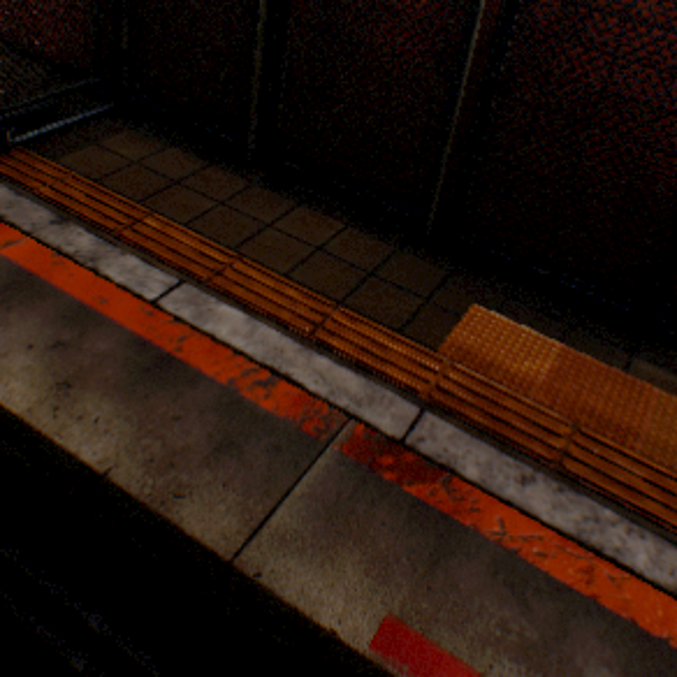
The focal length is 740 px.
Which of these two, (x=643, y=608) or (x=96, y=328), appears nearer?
(x=643, y=608)

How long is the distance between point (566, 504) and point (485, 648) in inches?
28.2

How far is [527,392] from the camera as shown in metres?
3.54

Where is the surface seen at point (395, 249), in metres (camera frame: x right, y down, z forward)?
(0.33, -0.53, 4.28)

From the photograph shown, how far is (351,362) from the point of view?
353cm

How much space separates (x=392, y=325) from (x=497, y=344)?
1.74 ft

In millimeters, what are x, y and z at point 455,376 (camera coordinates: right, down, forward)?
(549, 161, 3528)

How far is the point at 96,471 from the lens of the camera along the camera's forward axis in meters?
2.96

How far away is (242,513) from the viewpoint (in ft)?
9.48

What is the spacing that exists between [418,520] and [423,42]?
2.27 meters

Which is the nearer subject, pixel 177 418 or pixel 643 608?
pixel 643 608

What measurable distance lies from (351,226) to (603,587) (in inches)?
93.0

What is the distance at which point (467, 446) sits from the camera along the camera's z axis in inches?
128

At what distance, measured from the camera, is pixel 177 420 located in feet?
10.4

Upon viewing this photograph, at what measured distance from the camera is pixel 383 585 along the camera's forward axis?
2.76 m

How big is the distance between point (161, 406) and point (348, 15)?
2.20m

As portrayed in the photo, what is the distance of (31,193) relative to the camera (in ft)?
13.8

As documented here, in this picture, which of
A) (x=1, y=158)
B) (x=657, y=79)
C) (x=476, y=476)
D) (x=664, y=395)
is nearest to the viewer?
(x=476, y=476)

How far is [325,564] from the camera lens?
2.79 metres

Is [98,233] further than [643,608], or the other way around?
[98,233]

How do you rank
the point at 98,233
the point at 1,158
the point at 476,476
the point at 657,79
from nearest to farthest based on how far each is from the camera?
the point at 476,476
the point at 657,79
the point at 98,233
the point at 1,158

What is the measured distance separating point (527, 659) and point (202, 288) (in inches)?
85.1

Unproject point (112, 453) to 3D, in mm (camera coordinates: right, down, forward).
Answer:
(-863, 418, 3003)
